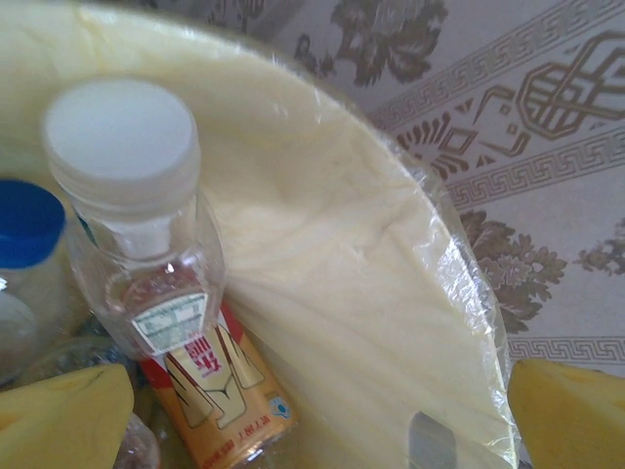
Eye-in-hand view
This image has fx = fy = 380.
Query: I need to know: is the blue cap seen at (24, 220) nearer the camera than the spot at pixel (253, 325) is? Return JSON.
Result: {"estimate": true}
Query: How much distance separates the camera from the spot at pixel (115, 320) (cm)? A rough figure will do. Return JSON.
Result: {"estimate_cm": 15}
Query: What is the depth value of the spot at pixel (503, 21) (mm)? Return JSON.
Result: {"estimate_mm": 157}
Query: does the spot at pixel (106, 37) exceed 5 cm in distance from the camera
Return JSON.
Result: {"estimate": true}
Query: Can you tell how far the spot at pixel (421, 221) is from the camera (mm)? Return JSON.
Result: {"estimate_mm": 166}
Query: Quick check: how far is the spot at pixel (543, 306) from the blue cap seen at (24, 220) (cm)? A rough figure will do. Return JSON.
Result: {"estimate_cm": 23}
